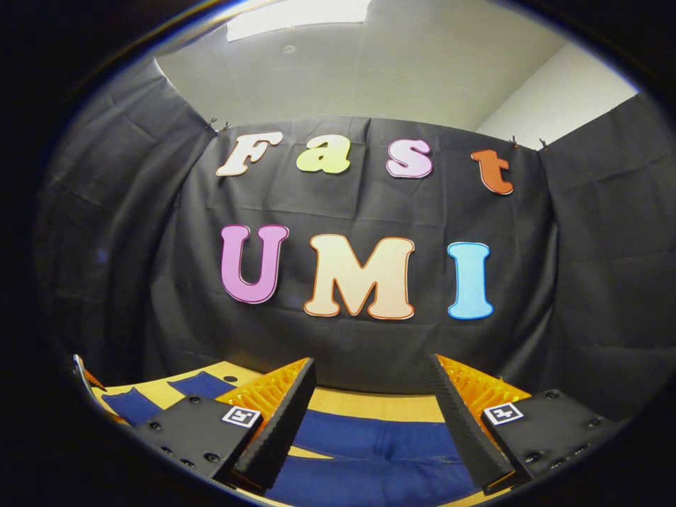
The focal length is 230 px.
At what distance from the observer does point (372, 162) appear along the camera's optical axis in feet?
2.66

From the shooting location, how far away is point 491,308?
0.62 m

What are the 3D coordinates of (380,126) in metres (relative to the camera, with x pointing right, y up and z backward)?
(0.165, 0.650, -0.853)

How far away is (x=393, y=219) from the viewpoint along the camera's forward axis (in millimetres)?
742

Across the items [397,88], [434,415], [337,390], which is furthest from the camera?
[397,88]

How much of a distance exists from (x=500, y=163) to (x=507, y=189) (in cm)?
15.4

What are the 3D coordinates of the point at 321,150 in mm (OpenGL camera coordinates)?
(-82, 475, -836)

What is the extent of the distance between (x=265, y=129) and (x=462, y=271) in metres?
1.12

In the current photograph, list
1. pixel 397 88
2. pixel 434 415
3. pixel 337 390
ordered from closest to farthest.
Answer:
pixel 434 415 < pixel 337 390 < pixel 397 88

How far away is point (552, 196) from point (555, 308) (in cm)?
59.3

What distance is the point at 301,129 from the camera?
882 mm

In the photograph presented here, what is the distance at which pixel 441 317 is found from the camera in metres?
0.64

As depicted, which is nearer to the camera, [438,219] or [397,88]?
[438,219]

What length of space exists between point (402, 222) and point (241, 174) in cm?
70.0

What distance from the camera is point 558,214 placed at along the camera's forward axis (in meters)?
0.62

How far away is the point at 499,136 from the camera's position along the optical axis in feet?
3.60

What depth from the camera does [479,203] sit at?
0.71 meters

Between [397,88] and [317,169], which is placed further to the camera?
[397,88]

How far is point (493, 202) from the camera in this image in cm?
71.1

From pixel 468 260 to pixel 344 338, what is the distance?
1.675 feet

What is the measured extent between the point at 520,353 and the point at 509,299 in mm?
305

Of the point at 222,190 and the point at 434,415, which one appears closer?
the point at 434,415

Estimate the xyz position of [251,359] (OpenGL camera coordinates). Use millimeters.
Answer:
(-359, -462, -757)
